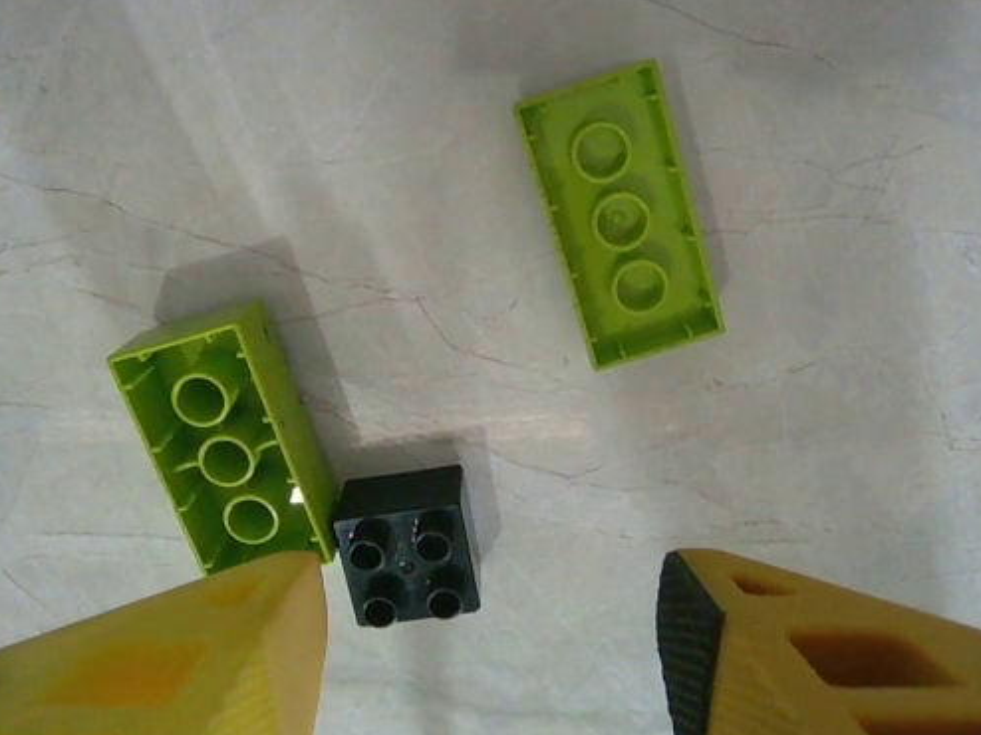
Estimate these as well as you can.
If tape were laid horizontally from the left edge of the picture, which would it reach using less tape, the studded lime brick located at (620, 213) or the upturned lime brick located at (221, 440)?
=> the upturned lime brick
Moving from the studded lime brick located at (620, 213) to the four-holed black brick located at (408, 545), does the horizontal pixel coordinate increase?
=> no
Sorting by position in the frame with the lowest in the image listed first, which of the four-holed black brick located at (408, 545) or the studded lime brick located at (620, 213) comes first?
=> the four-holed black brick
